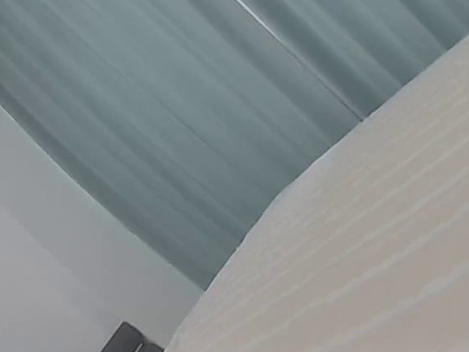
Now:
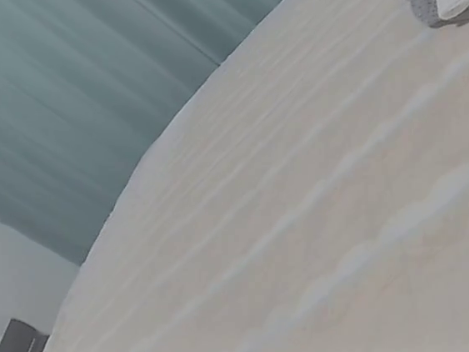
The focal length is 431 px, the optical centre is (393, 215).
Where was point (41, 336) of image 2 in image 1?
[149, 343]
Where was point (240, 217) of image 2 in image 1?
[397, 327]
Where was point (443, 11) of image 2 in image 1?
out of view
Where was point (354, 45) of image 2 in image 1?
out of view
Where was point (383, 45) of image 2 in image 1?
out of view
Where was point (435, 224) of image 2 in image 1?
out of view
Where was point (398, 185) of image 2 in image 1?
out of view
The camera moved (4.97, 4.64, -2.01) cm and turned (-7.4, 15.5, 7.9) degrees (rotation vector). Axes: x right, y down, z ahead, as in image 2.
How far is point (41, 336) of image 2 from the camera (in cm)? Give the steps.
Same point in image 1: (149, 343)
Lens distortion: too large to triangulate
Estimated depth ≈ 178.6 cm
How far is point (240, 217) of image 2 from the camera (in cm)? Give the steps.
Same point in image 1: (397, 327)
Lens distortion: too large to triangulate
Estimated depth ≈ 34.1 cm
